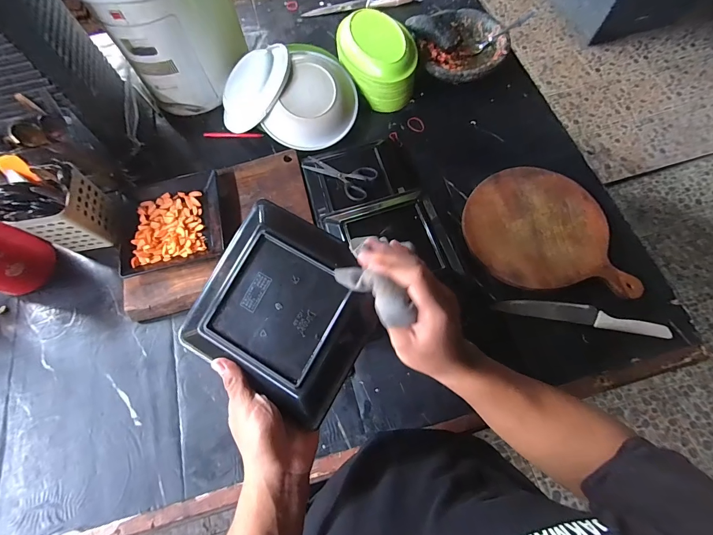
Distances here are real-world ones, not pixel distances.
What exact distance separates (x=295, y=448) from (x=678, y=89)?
2.586 m

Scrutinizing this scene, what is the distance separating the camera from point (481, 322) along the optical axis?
2.131 feet

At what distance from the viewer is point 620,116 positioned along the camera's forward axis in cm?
174.7

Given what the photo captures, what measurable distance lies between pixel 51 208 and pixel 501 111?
0.894 m

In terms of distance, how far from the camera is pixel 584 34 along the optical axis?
1961 millimetres

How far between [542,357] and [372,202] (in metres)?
0.398

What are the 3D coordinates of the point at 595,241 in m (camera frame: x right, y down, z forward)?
(0.440, -0.047, 0.631)

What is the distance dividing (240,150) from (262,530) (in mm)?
713

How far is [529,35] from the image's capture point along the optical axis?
1.986 metres

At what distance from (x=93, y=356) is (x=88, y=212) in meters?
0.265

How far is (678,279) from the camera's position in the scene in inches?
57.50

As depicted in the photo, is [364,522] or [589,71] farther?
[589,71]

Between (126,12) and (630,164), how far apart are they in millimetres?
2013

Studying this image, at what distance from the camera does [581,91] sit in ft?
6.003

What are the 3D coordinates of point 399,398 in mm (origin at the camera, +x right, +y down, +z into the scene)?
(72, 221, 575)

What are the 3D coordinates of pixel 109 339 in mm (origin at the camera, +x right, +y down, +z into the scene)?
(-458, 134, 627)

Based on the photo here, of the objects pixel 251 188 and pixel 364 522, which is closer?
pixel 364 522

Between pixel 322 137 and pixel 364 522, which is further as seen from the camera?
pixel 322 137

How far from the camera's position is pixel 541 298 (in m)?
0.629

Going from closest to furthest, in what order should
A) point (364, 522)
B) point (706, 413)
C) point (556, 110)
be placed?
point (364, 522)
point (706, 413)
point (556, 110)

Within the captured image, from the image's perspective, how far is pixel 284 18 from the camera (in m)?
0.935

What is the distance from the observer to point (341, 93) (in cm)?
73.7

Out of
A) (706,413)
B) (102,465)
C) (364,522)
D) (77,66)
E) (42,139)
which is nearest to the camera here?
(364,522)
